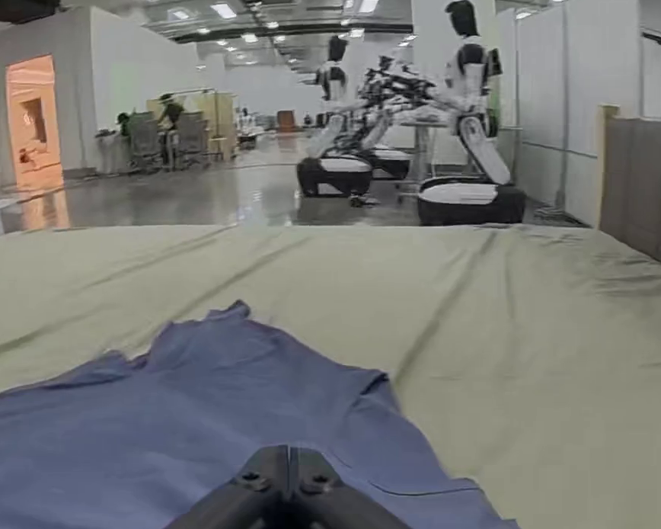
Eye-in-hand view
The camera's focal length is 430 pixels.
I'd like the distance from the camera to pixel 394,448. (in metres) 0.37m
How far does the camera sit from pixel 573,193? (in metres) 3.21m
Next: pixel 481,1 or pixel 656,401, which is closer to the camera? Pixel 656,401
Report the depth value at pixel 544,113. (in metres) 3.55m
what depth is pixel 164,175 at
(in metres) 6.53m
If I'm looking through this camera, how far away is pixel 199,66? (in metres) 8.08m
